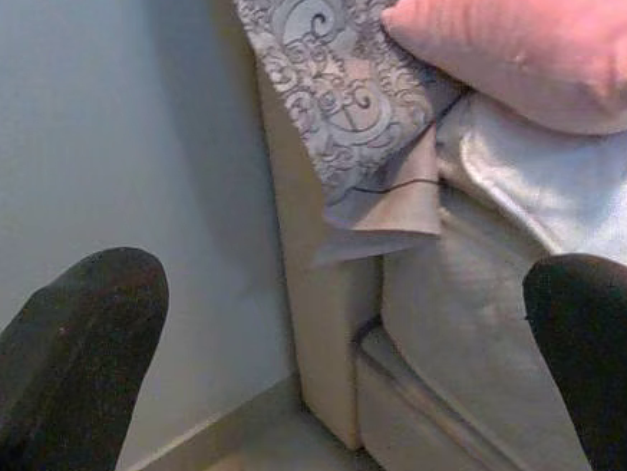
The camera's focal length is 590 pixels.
how far away is the grey patterned cloth near (327, 61) from the camera in this shot
[a] 52 cm [b] 24 cm
Answer: a
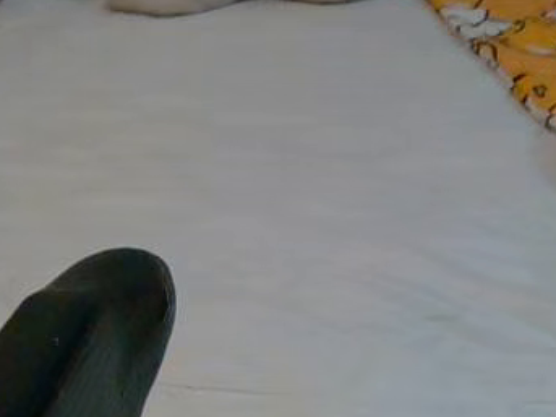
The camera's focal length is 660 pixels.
how far away is the point at (436, 54) from the camera in this shot
[a] 31 cm [b] 53 cm [c] 89 cm
Answer: c
